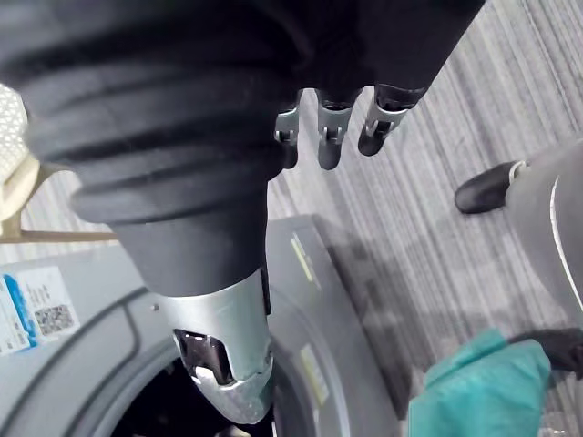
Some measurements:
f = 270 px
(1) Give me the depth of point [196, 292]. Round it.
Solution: Point [196, 292] lies at roughly 0.06 m from the camera.
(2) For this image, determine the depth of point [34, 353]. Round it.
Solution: Point [34, 353] is at a depth of 0.21 m.
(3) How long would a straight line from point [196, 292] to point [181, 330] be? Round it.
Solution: The estimated distance from point [181, 330] to point [196, 292] is 0.01 m.
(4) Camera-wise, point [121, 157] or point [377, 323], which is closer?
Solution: Checking point [121, 157] against point [377, 323], the one with less depth is point [121, 157].
